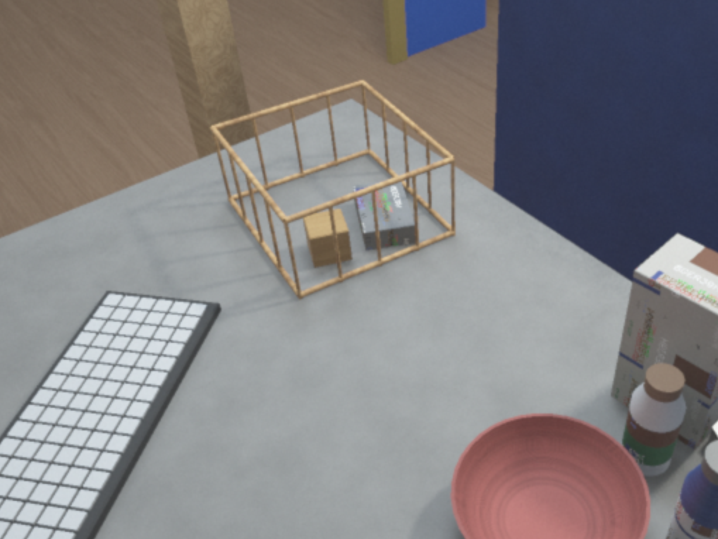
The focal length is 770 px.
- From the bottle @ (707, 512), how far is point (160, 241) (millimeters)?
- About 679mm
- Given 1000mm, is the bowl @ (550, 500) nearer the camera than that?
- Yes
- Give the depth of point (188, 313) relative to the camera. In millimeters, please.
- About 829mm
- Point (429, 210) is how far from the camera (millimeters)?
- About 944mm
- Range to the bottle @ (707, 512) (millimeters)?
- About 511mm
